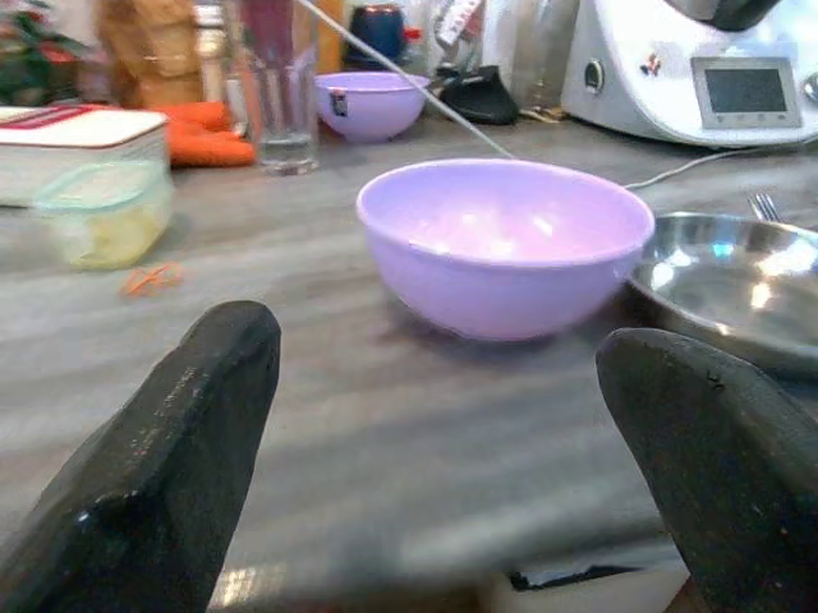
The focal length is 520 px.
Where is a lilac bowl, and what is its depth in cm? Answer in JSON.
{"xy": [506, 243], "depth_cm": 30.7}
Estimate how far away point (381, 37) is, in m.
0.66
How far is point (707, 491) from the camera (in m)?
0.07
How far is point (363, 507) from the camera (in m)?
0.17
